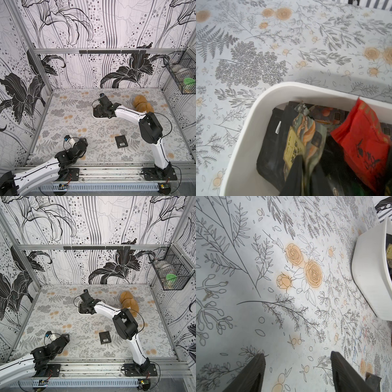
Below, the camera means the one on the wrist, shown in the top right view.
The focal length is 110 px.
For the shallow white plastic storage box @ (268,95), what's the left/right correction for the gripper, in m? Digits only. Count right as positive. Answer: -0.048
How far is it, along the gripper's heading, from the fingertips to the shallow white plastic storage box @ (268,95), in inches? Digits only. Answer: 2.5
